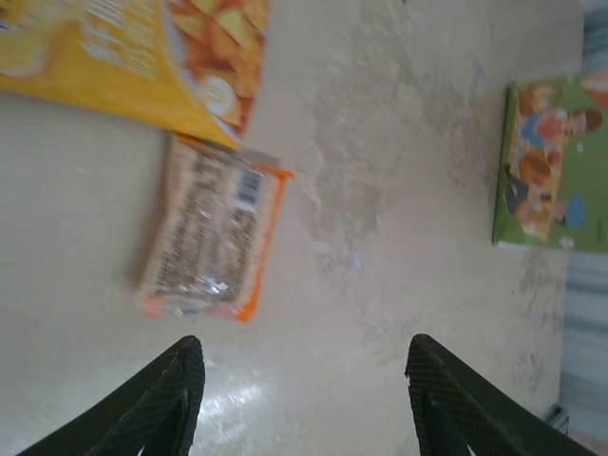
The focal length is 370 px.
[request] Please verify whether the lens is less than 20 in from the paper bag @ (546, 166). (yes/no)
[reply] yes
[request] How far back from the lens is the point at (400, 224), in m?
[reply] 0.340 m
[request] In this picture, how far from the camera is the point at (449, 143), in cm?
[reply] 38.6 cm
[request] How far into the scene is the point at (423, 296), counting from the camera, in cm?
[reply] 37.2 cm
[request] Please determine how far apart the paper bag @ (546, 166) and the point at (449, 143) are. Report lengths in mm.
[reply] 123 mm
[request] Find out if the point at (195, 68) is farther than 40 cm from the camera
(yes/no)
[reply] no
